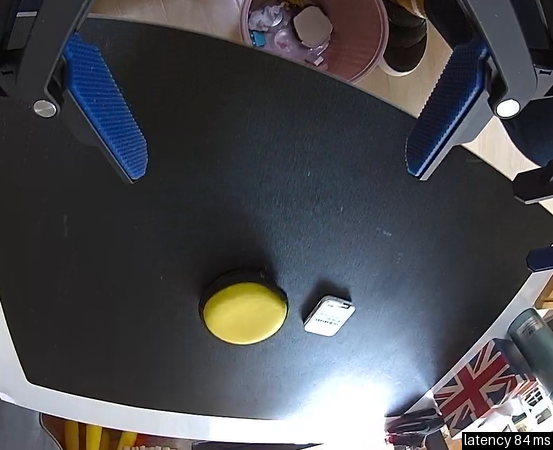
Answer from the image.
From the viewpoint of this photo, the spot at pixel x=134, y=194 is 23.2 cm away.
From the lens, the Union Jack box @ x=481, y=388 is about 40.6 cm away.
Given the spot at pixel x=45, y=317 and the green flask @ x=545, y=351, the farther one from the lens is the green flask @ x=545, y=351.
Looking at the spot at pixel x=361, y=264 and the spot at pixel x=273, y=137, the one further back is the spot at pixel x=361, y=264.
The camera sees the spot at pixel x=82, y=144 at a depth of 20.4 cm.
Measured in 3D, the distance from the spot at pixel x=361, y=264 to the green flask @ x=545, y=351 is 35.8 cm.
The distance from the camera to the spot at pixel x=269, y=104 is 21.5 cm.
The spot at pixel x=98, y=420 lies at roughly 38.9 cm from the camera.
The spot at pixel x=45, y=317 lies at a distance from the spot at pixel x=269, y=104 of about 30.2 cm.
